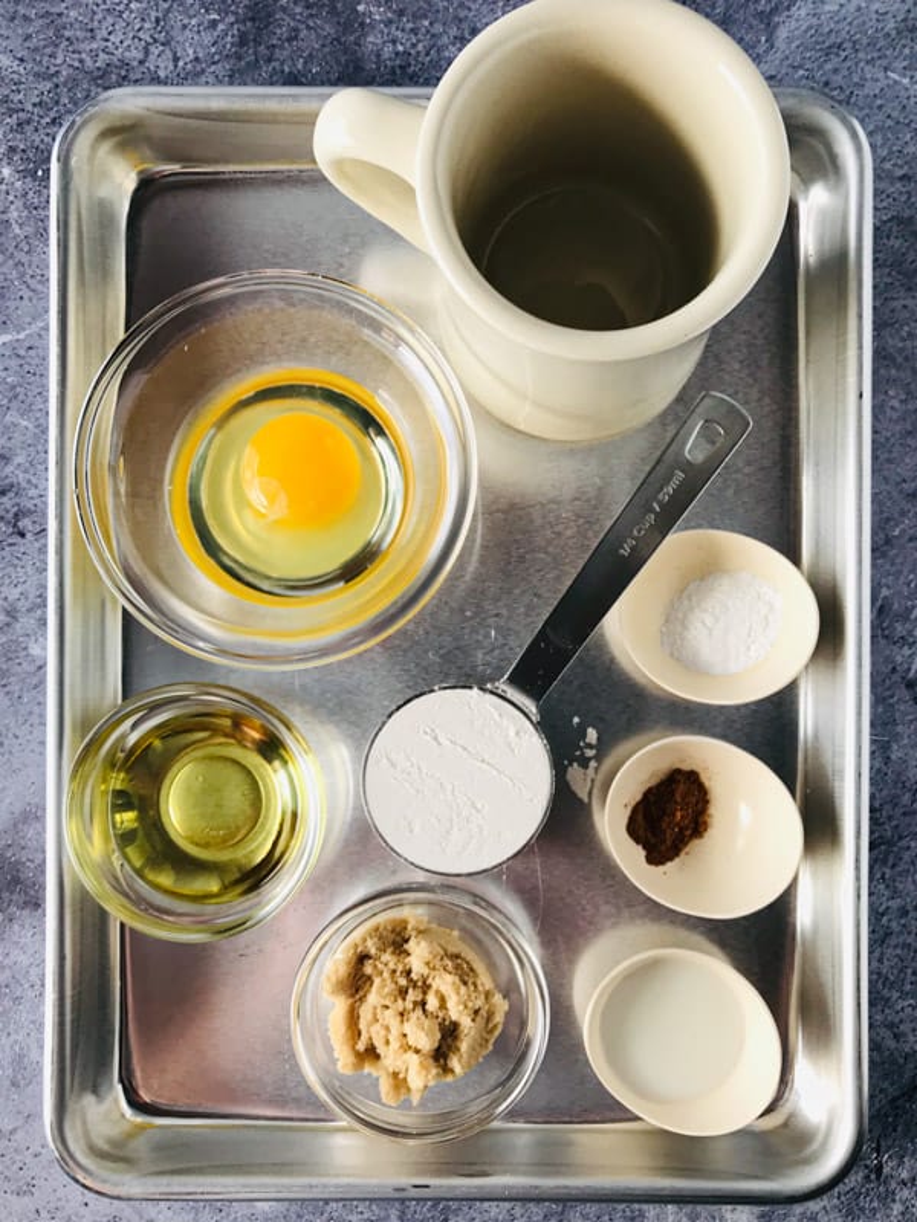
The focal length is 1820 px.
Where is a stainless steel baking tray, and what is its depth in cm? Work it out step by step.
Location: (543, 510)
Edge pixels: (314, 90), (489, 1190)
Apparent span = sqrt((489 - 314)^2 + (1190 - 90)^2) = 1114 px
Physical span ≈ 33.0 cm
Depth = focal length * physical span / apparent span = 1820 * 33.0 / 1114 = 53.9 cm
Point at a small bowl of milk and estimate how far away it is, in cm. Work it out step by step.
Location: (683, 1042)
Edge pixels: (602, 982), (767, 1103)
Apparent span = sqrt((767 - 602)^2 + (1103 - 982)^2) = 205 px
Physical span ≈ 5.9 cm
Depth = focal length * physical span / apparent span = 1820 * 5.9 / 205 = 52.4 cm
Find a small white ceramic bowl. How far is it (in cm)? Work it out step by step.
Location: (699, 565)
Edge pixels: (613, 611), (818, 622)
Apparent span = sqrt((818 - 613)^2 + (622 - 611)^2) = 205 px
Physical span ≈ 5.9 cm
Depth = focal length * physical span / apparent span = 1820 * 5.9 / 205 = 52.4 cm
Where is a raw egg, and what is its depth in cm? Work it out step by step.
Location: (288, 483)
Edge pixels: (187, 550), (385, 419)
Apparent span = sqrt((385 - 187)^2 + (550 - 419)^2) = 237 px
Physical span ≈ 6.8 cm
Depth = focal length * physical span / apparent span = 1820 * 6.8 / 237 = 52.2 cm
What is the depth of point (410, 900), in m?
0.528
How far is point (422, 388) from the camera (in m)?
0.515
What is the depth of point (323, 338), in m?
0.519
